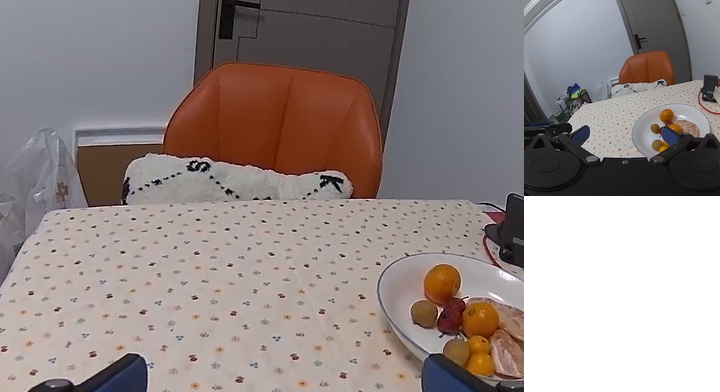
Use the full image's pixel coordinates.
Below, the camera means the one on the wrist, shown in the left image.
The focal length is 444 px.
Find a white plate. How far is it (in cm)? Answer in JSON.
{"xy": [523, 291], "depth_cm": 45.3}
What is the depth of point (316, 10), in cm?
163.2
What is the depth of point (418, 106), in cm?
172.7
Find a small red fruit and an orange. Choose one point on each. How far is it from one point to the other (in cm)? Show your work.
Small red fruit: at (450, 316), depth ≈ 41.7 cm
Orange: at (441, 282), depth ≈ 45.0 cm
Offset in the image plane ≈ 3.2 cm
Depth offset = 45.0 - 41.7 = 3.3 cm
Straight-line distance = sqrt(offset in the image plane^2 + depth offset^2) = sqrt(3.2^2 + 3.3^2) = 4.6 cm
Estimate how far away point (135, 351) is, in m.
0.366
